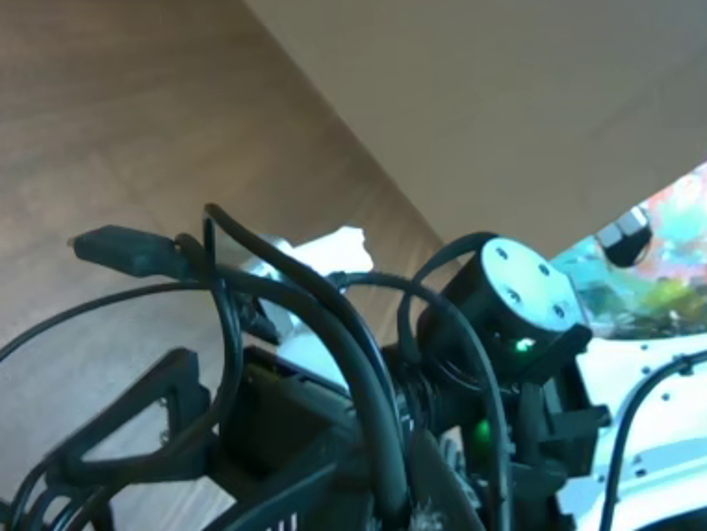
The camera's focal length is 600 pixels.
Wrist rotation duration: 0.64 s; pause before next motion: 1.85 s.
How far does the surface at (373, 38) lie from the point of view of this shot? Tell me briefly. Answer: The depth at the surface at (373, 38) is 86.8 centimeters.
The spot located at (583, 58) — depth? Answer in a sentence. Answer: The camera sees the spot located at (583, 58) at a depth of 80.0 centimeters.
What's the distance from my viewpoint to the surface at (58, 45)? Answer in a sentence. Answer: The picture puts the surface at (58, 45) at a depth of 56.6 centimeters.
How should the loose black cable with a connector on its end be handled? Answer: Hold it by the connector housing rather than pulling on the cord.
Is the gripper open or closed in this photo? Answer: It cannot be determined clearly.
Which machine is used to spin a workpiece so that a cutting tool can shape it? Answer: A lathe.
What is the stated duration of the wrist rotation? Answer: The wrist rotation lasts 0.64 s.
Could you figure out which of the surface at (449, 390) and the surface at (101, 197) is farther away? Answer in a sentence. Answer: As for the surface at (449, 390) and the surface at (101, 197), the farther away is the surface at (101, 197).
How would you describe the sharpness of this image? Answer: Somewhat soft and blurry.
